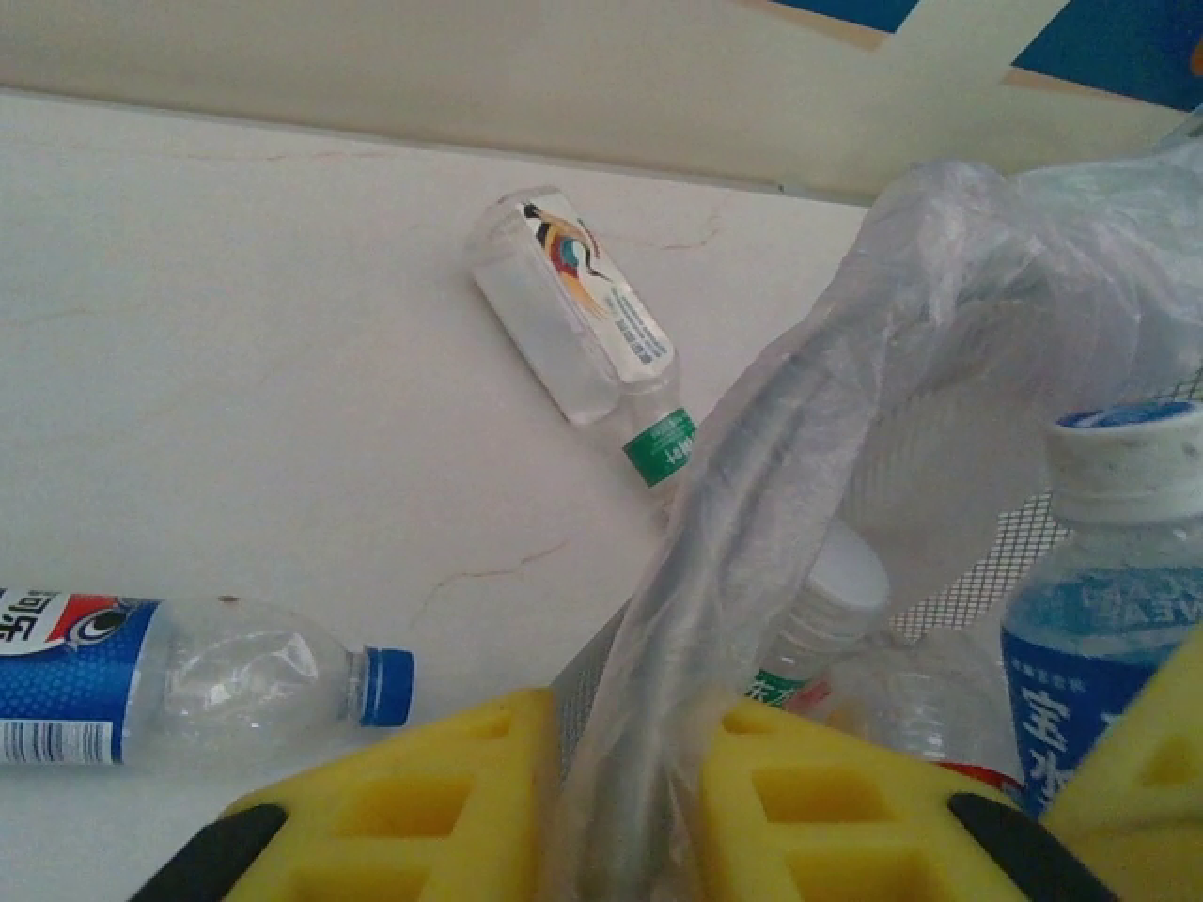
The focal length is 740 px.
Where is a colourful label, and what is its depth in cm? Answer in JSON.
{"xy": [68, 647], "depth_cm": 24.3}
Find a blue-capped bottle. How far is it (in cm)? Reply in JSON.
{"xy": [228, 681], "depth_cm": 26.5}
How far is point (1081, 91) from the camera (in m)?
0.625
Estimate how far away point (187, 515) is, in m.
0.327
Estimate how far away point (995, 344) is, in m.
0.145
